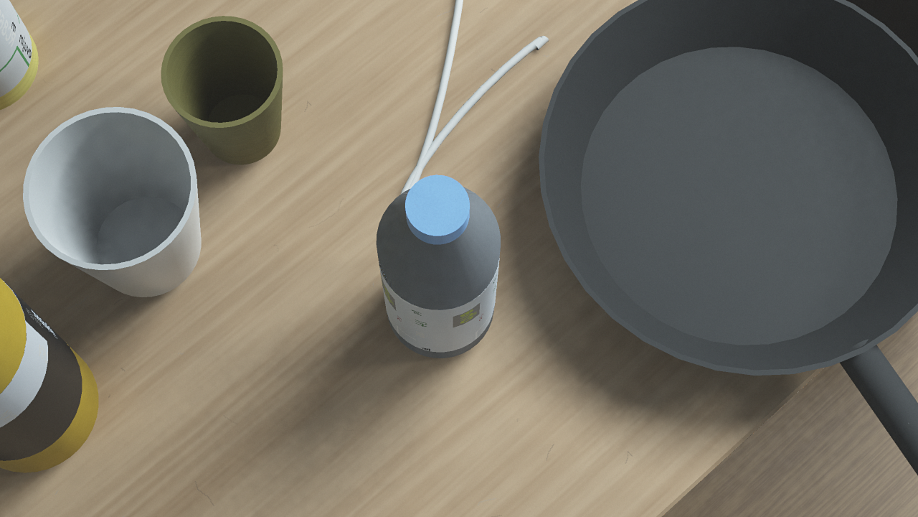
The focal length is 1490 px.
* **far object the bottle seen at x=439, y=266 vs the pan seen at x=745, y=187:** pan
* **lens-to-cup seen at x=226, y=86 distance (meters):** 0.88
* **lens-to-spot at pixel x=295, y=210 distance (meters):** 0.88
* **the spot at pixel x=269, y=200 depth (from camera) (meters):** 0.88
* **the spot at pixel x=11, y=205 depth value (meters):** 0.88
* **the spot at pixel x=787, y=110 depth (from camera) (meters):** 0.89
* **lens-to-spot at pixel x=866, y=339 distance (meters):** 0.81
